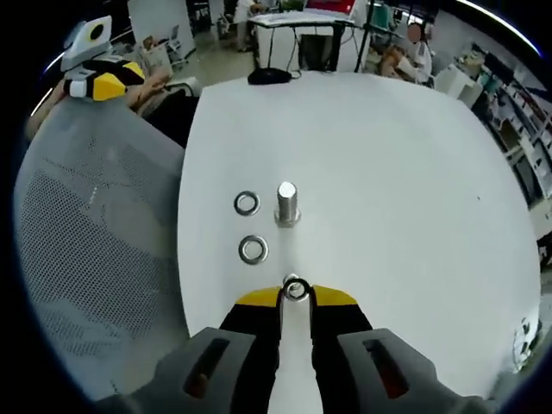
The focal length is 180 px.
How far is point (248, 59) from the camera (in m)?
2.318
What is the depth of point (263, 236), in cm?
22.3
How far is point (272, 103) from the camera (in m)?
0.343
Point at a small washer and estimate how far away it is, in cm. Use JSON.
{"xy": [246, 194], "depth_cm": 24.7}
